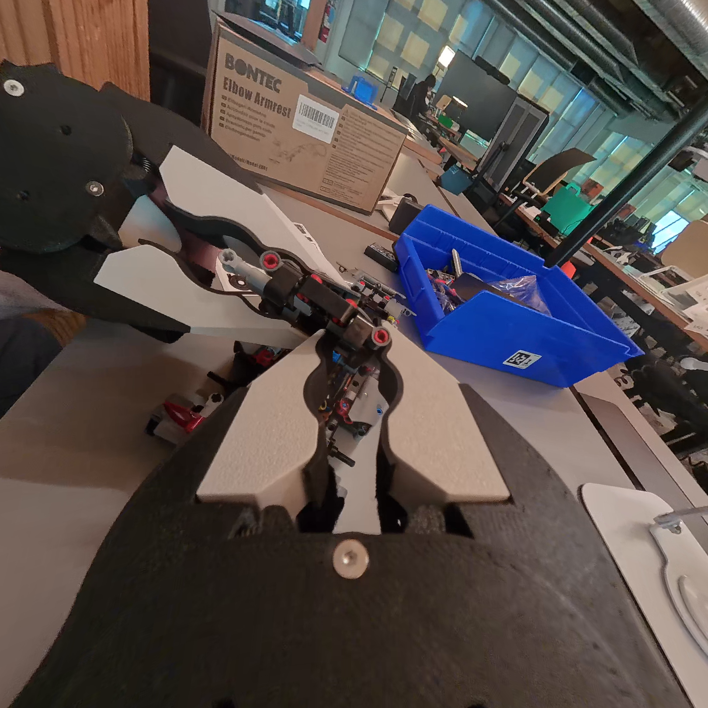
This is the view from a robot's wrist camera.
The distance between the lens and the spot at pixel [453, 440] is 7.5 cm.
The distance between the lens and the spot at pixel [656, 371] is 141.8 cm.
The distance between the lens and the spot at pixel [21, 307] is 18.5 cm.
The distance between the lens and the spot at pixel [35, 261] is 11.7 cm.
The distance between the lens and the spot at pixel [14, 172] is 11.2 cm.
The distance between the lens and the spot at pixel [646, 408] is 212.1 cm.
